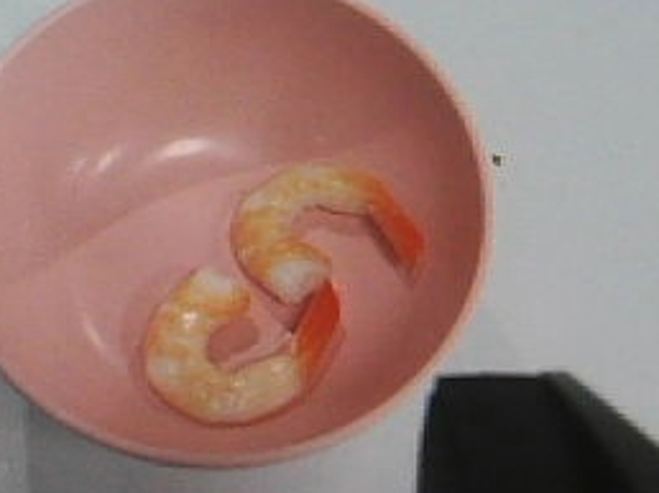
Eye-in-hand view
how far away is the spot at (476, 361) from the camera in this shot Answer: Its depth is about 357 mm.
how far away is the pink bowl at (93, 136) from the camera in this shot Answer: Its depth is about 342 mm.
how far away is the spot at (366, 277) from the camera in this shot Answer: Its depth is about 345 mm.
how far away is the spot at (98, 381) from the camera in this shot Answer: Its depth is about 326 mm.
how far away is the spot at (443, 31) from the camera in this shot Answer: Its depth is about 400 mm.
